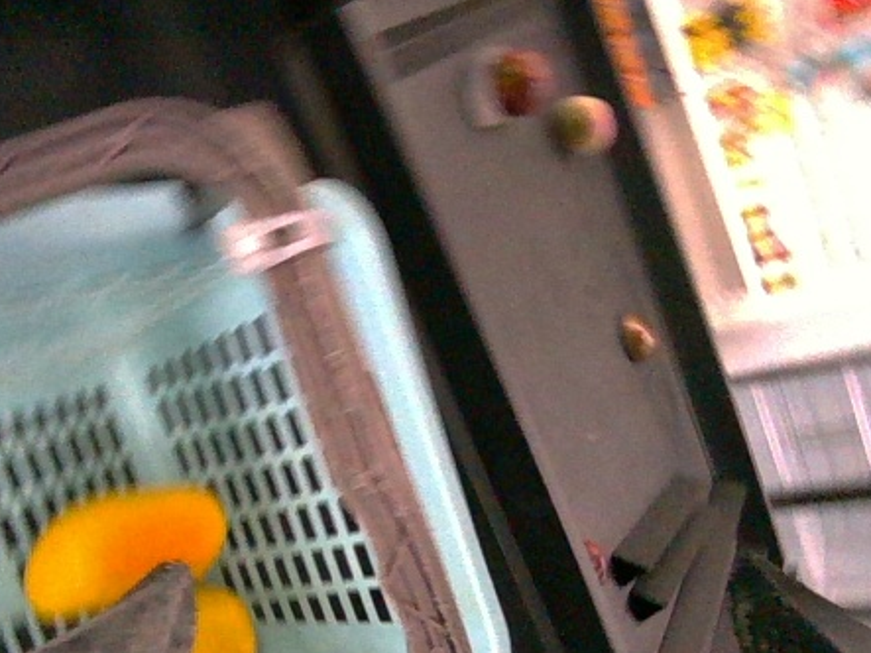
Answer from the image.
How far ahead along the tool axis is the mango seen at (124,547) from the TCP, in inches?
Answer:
10 in
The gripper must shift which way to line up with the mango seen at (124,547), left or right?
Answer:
left
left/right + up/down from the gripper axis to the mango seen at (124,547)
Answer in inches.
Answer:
6 in left, 8 in down
